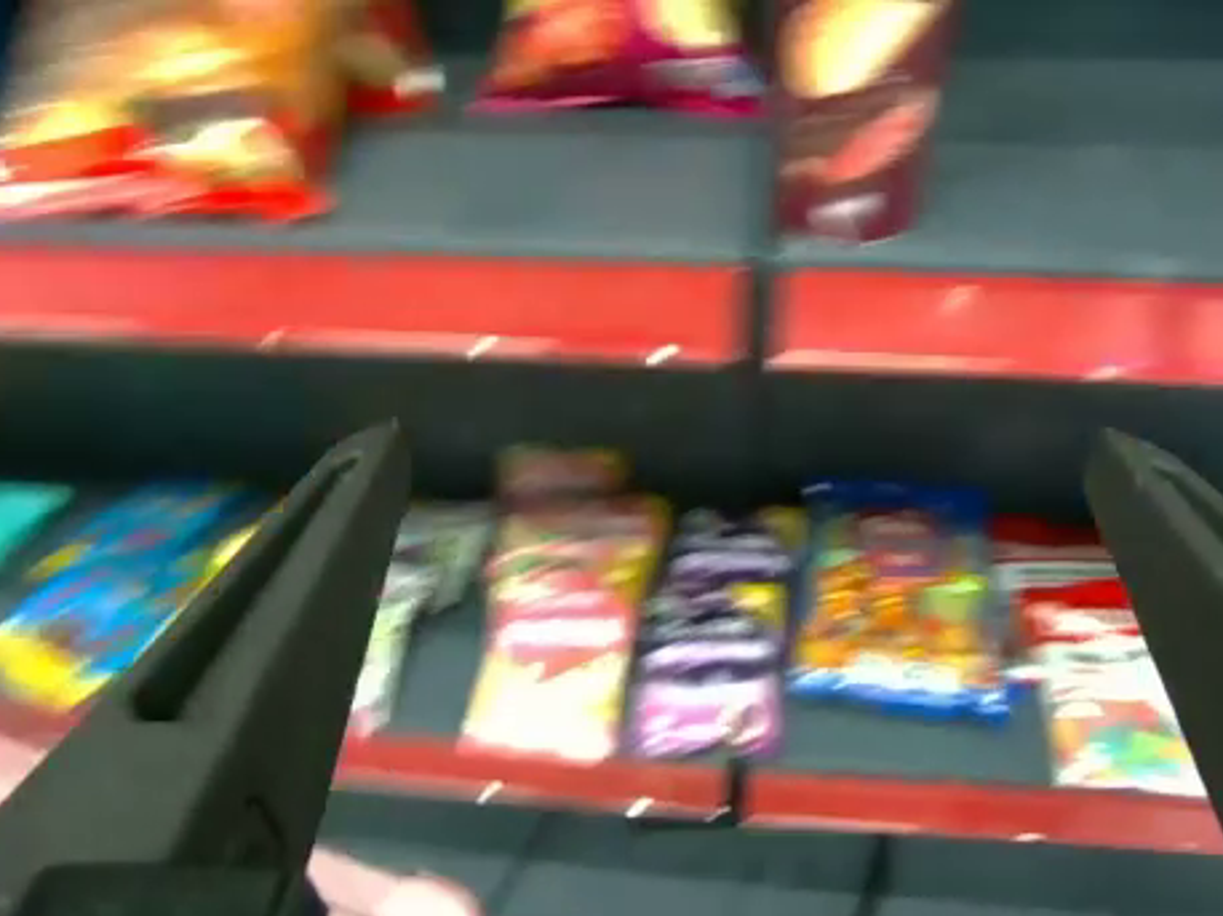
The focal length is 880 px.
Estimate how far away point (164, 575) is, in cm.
79.0
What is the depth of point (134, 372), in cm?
82.0
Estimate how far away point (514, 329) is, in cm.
38.3
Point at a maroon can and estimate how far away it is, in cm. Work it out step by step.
Location: (863, 49)
Endpoints: (781, 121), (933, 121)
Apparent span = 933 - 781 = 152 px
Actual span ~ 6.1 cm
Distance = focal length * actual span / apparent span = 880 * 6.1 / 152 = 35.3 cm
